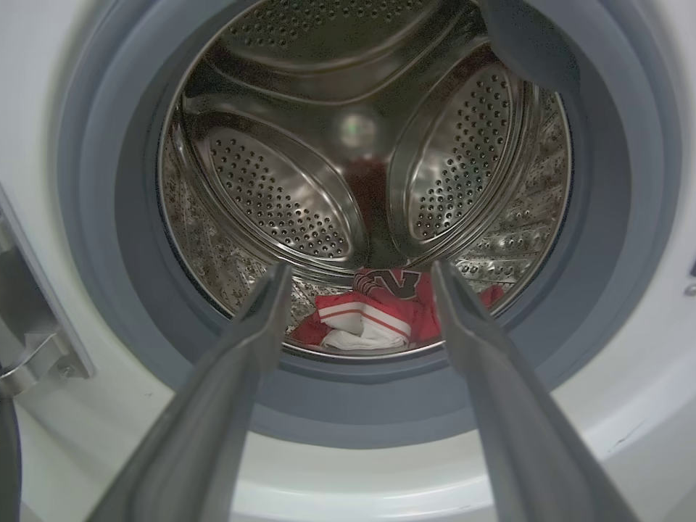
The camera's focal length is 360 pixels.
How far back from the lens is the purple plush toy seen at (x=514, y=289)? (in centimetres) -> I can't find the purple plush toy in this picture.
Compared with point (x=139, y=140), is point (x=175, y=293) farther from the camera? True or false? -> true
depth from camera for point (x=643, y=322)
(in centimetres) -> 22.4 centimetres
